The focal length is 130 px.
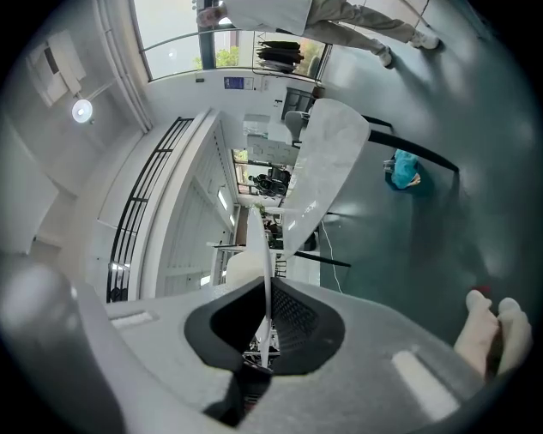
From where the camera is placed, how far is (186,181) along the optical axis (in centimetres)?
205.6

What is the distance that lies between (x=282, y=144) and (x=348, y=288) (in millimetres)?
3520

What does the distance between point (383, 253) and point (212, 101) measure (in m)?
4.362

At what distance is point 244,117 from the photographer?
2804mm

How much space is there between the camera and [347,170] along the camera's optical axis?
1.258 feet

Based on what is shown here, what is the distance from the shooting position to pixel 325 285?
5.248 feet

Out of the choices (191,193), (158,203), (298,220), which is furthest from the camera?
(191,193)

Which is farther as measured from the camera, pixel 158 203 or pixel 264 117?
pixel 264 117

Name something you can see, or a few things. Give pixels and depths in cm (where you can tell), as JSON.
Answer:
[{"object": "table", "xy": [328, 169], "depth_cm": 51.8}, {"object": "plate", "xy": [267, 254]}]

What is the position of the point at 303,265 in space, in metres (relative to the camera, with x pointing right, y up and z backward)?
(0.573, -0.877, -2.228)

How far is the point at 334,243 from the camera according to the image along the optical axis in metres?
1.615

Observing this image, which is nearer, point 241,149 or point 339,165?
point 339,165

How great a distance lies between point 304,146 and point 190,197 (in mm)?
2869

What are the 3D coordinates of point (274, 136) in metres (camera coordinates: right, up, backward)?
(0.069, 2.073, -3.025)

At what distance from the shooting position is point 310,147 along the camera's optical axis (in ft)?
2.429

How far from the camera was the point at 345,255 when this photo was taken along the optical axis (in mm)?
1333

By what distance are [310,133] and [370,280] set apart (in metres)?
1.256

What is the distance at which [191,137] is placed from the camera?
2.269 metres
